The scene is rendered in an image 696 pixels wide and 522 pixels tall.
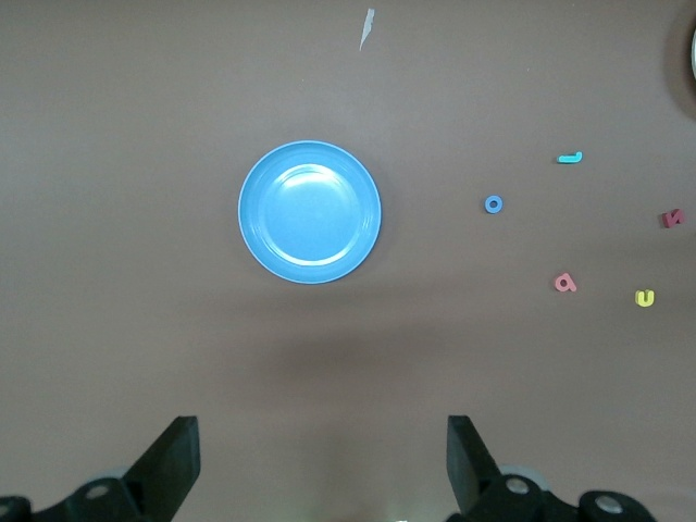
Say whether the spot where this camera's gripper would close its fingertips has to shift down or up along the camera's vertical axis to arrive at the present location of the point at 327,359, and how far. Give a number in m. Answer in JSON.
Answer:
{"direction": "down", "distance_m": 0.081}

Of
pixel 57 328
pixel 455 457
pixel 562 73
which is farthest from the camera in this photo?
pixel 57 328

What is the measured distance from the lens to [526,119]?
0.586 meters

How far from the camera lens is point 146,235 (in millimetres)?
612

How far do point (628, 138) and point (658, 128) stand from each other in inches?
1.71

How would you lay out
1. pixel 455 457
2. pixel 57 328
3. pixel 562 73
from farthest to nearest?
pixel 57 328 → pixel 562 73 → pixel 455 457

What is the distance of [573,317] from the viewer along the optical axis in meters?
0.636

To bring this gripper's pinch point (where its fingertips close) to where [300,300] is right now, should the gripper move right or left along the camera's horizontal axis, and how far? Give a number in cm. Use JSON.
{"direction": "left", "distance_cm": 6.5}

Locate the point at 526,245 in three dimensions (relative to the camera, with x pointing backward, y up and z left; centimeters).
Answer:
(-61.7, 3.0, -25.8)

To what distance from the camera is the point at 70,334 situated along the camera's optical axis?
0.638 meters

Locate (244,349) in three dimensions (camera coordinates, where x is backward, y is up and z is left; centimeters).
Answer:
(-64.3, -12.8, 16.4)

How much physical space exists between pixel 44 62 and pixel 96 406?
19.95 inches

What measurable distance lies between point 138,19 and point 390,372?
0.612m

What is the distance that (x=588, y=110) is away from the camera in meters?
0.584

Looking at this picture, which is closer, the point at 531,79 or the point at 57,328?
the point at 531,79

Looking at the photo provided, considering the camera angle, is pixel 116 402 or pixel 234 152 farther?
pixel 116 402

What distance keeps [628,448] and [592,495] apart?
2.421 ft

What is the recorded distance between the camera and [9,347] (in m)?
0.641

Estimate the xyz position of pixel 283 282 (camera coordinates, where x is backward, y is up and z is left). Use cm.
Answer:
(-62.5, -2.4, 10.1)

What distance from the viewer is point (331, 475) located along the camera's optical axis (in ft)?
2.233

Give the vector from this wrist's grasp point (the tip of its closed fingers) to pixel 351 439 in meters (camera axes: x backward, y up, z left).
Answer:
(-0.506, -0.215, -0.011)

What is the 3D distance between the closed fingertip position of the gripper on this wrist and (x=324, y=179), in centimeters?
46.8

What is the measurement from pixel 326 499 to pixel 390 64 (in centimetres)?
67.6

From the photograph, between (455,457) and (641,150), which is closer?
(455,457)

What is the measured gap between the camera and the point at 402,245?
0.617 meters

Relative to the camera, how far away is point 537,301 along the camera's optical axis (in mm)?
632

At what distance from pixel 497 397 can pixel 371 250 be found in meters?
0.307
